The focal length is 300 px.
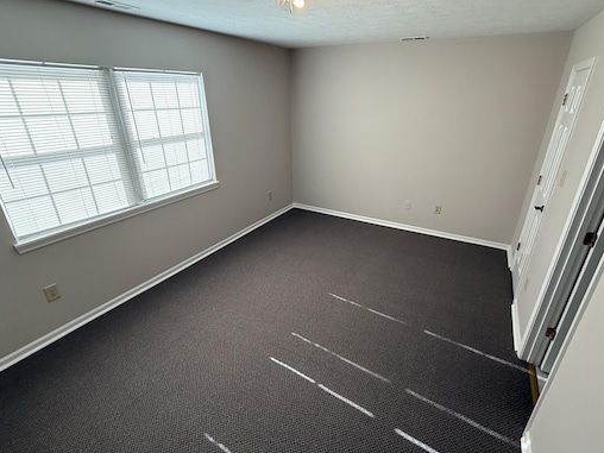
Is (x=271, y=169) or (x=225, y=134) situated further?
(x=271, y=169)

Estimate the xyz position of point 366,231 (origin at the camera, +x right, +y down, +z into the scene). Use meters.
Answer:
(0.91, 0.06, 4.04)

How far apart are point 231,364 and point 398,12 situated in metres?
2.69

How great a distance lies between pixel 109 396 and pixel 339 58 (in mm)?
3969

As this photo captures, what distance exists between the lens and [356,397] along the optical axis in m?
1.83

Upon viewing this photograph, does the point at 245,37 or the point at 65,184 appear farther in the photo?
the point at 245,37

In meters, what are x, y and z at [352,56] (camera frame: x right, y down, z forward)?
(0.64, -2.07, 3.61)

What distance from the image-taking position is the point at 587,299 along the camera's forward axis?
1.21m

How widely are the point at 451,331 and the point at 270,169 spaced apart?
3.00m

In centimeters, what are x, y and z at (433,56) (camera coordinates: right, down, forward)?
(145, -185, 317)

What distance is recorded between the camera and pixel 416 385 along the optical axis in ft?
6.15

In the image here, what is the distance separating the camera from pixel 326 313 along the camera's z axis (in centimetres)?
254

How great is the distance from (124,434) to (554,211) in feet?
9.84

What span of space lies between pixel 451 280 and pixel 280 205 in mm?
2647

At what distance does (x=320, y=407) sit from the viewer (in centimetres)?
179

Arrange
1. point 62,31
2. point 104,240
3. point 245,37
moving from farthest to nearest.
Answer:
point 245,37, point 104,240, point 62,31

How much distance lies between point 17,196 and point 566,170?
11.9ft

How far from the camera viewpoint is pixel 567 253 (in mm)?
1599

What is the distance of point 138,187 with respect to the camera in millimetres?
2762

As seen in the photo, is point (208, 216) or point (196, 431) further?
point (208, 216)

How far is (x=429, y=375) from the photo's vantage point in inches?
76.4

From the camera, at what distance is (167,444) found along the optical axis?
165 cm

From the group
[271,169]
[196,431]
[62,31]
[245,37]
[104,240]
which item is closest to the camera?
[196,431]
